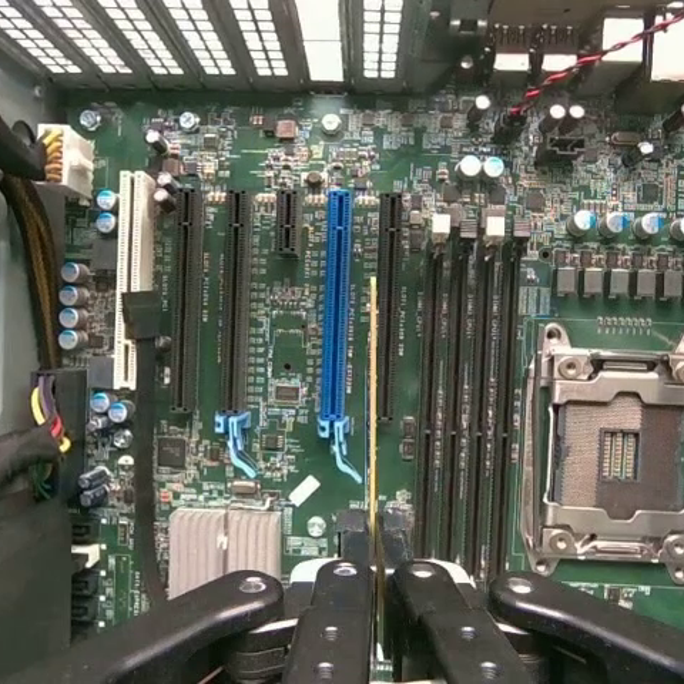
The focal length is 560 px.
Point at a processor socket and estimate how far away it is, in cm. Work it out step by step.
Location: (619, 455)
Opposite edges: (617, 561), (625, 350)
Apparent size = √((625 - 617)² + (561 - 350)²) = 211 px
Physical size ≈ 8.5 cm
Distance = focal length × physical size / apparent size = 560 × 8.5 / 211 = 22.6 cm
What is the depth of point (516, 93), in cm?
22.6
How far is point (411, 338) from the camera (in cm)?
23.1
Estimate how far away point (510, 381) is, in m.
0.226
